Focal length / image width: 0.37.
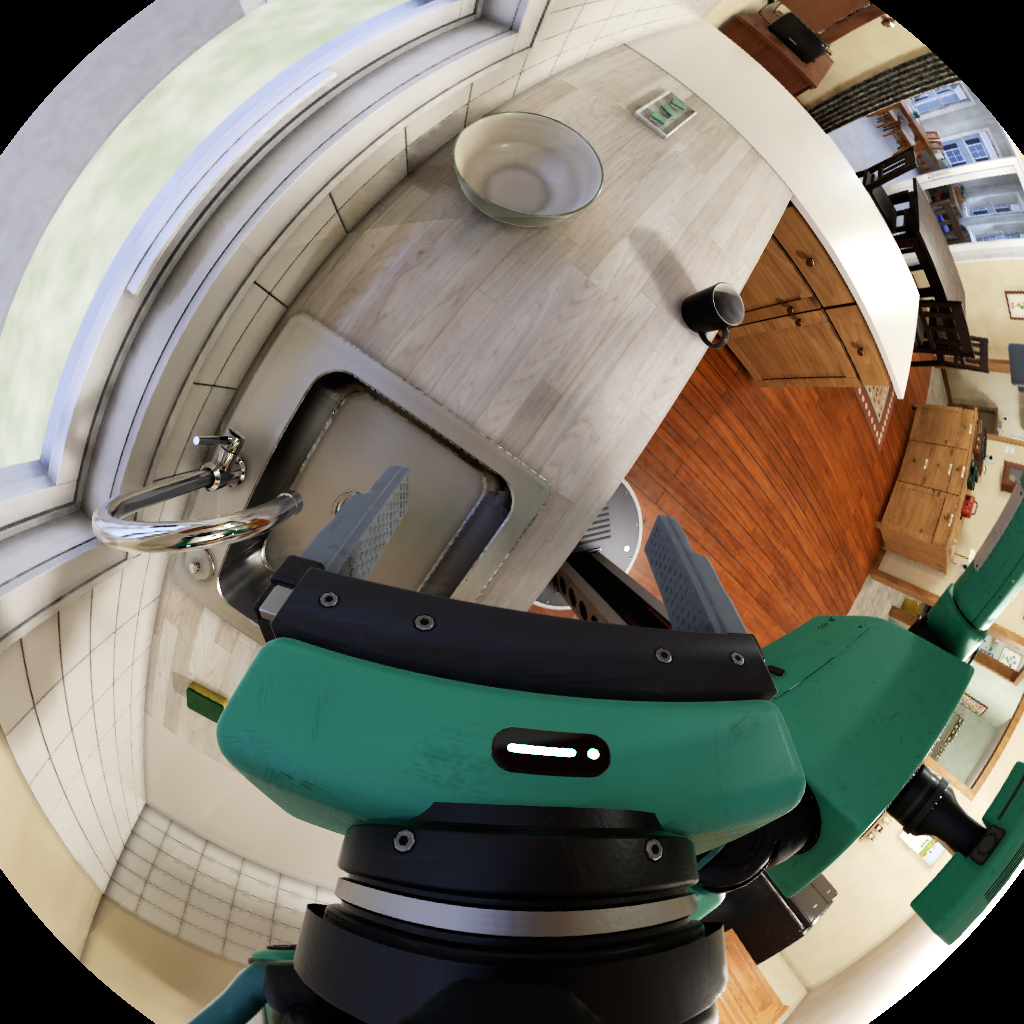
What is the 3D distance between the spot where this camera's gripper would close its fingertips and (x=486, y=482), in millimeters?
588

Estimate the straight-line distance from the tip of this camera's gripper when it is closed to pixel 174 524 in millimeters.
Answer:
248

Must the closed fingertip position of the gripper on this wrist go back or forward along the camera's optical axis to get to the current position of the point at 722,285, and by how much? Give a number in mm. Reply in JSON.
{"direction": "forward", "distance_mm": 323}

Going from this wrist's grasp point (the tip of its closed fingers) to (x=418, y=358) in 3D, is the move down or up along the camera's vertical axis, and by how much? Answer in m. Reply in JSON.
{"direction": "up", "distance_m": 0.226}

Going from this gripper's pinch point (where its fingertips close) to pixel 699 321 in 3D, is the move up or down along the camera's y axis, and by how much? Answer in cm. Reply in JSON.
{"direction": "up", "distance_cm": 33.2}

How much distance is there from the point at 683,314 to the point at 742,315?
11.1 centimetres

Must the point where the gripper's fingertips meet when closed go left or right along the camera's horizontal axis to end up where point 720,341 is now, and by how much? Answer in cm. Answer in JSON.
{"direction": "right", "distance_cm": 34.3}

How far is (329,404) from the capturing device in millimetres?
608

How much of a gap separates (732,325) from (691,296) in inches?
3.84

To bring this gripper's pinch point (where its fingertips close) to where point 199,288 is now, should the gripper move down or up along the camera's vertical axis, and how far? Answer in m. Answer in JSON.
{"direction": "up", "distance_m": 0.236}

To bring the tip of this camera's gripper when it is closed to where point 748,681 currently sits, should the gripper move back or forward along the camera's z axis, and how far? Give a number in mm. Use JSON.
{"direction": "back", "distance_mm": 98}

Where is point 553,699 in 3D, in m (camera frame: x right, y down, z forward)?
(0.007, 0.033, 0.060)

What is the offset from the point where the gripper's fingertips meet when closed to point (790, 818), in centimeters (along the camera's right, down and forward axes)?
(24.0, 27.5, 2.4)

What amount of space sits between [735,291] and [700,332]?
10.6cm

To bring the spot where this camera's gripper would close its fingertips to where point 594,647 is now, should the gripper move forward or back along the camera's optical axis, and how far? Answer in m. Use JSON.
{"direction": "back", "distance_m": 0.093}

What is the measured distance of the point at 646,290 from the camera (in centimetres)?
55.4

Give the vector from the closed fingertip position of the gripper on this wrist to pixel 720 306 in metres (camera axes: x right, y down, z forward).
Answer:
(0.374, -0.377, 0.381)

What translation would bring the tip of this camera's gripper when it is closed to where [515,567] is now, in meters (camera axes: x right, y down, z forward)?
(-0.004, 0.093, 0.455)

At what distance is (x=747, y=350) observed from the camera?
1397 millimetres

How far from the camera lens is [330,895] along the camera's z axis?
764mm
